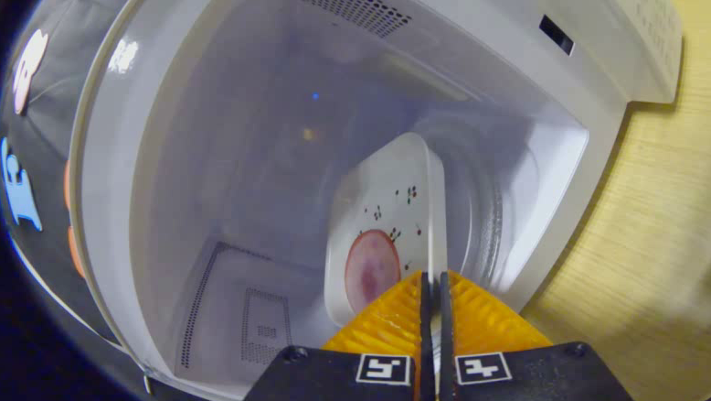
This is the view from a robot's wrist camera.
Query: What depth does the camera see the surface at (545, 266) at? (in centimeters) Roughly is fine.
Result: 14 centimeters
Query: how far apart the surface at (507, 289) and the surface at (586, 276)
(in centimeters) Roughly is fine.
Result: 5 centimeters
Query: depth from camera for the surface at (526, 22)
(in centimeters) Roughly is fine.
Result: 8 centimeters
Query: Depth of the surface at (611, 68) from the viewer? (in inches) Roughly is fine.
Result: 4 inches
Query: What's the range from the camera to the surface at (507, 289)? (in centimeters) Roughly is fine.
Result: 14 centimeters
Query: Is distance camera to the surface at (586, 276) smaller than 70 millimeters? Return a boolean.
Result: False
